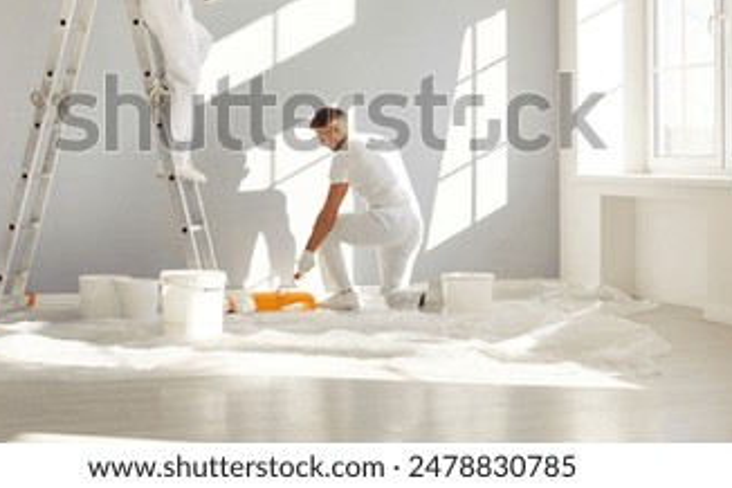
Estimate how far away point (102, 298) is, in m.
5.75
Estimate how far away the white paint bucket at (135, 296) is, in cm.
568.8
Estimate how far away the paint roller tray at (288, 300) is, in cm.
593.0
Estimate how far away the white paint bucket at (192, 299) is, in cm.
500.4
